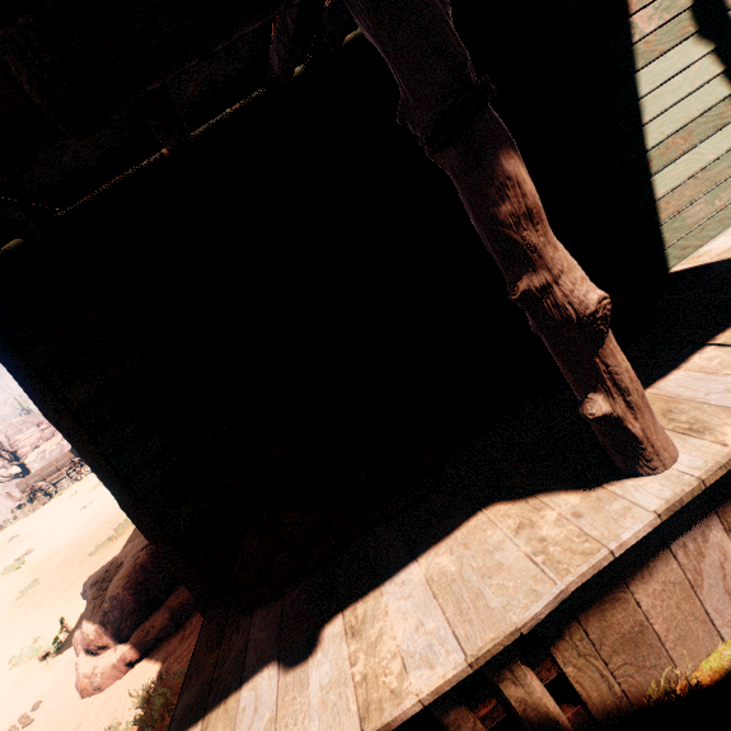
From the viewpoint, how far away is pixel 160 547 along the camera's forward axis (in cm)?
333

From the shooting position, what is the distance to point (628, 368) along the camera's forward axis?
183cm

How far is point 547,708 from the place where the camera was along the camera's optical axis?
1.82 meters

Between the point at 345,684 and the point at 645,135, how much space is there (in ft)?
15.8

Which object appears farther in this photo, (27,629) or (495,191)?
(27,629)

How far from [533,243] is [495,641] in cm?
165

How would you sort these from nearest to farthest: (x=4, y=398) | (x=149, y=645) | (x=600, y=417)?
(x=600, y=417), (x=149, y=645), (x=4, y=398)

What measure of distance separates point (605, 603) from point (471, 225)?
2856 millimetres

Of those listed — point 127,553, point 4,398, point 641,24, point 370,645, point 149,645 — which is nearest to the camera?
point 370,645

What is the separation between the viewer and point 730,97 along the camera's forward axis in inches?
152

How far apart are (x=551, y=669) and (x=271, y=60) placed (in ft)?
12.1

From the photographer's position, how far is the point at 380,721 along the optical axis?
164 cm

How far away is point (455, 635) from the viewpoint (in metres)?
1.81

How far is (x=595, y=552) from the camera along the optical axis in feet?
5.74

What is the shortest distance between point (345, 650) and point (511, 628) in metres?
0.88

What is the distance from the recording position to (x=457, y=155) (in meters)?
1.66

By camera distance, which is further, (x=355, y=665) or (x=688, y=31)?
(x=688, y=31)

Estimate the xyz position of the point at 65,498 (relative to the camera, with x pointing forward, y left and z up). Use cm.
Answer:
(1759, 1315, -582)

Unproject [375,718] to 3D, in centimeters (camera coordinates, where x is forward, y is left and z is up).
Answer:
(166, -4, -144)

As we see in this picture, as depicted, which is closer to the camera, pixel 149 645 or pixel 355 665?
pixel 355 665

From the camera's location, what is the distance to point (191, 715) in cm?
234

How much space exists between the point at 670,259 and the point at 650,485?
298 cm

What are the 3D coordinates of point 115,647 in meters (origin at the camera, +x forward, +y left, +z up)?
(5.71, 3.56, -4.00)
